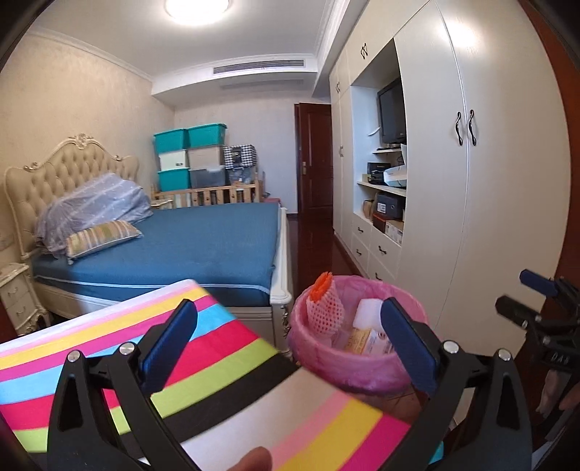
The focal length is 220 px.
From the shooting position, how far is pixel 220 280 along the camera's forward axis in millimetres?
848

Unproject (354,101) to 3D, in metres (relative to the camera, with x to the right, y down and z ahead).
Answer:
(0.623, -1.306, 1.773)

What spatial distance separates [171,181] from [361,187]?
2.815m

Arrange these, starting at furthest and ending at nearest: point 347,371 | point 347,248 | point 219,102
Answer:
point 219,102
point 347,248
point 347,371

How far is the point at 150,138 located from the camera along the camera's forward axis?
285.0cm

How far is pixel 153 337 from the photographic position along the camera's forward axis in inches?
2.77

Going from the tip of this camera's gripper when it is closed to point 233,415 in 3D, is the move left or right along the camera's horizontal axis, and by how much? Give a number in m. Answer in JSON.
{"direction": "left", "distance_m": 0.064}

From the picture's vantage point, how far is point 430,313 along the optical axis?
0.837 metres

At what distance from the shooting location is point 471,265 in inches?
23.20

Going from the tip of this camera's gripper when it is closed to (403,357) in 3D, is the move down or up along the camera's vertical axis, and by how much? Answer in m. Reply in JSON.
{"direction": "down", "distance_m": 0.018}

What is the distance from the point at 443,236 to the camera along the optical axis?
762mm

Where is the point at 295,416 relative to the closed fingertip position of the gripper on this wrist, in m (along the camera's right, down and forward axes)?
(0.008, 0.169, 0.066)

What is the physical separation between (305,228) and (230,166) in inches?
60.31

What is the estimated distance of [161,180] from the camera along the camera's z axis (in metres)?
3.110

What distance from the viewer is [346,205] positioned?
2.362 metres

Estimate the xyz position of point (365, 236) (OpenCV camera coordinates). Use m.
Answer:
(0.634, -0.017, 1.777)

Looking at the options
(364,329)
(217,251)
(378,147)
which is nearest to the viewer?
(364,329)

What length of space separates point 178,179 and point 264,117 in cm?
187.0

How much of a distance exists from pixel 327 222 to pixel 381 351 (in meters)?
3.618

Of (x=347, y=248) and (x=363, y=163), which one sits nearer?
(x=363, y=163)

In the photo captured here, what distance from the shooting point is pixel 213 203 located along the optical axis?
3.243 metres

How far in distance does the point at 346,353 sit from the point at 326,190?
3771 mm

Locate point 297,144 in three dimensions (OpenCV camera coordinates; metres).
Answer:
(0.144, -1.660, 3.704)

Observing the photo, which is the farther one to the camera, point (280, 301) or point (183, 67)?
point (183, 67)

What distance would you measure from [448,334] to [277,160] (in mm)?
3808

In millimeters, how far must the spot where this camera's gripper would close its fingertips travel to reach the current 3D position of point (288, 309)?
766

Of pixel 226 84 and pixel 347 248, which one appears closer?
pixel 347 248
